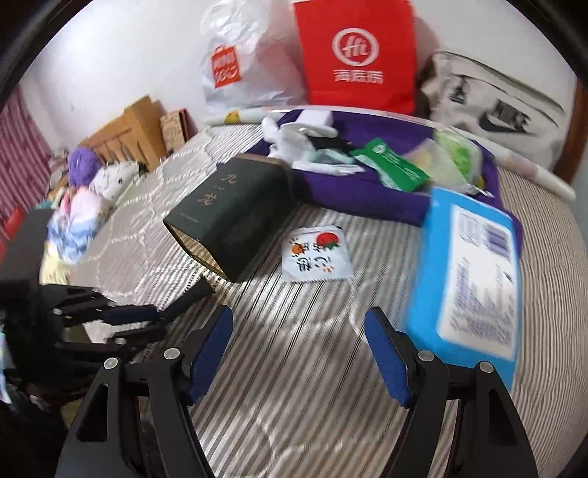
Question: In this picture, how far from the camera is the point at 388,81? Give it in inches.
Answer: roughly 13 in

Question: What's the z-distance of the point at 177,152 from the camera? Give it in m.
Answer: roughly 0.45 m

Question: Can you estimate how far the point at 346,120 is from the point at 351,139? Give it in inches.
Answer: roughly 2 in

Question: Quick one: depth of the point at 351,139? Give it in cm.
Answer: roughly 33 cm

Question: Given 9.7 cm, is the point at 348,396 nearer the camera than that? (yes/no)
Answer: no

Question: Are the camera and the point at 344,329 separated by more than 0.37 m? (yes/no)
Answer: no

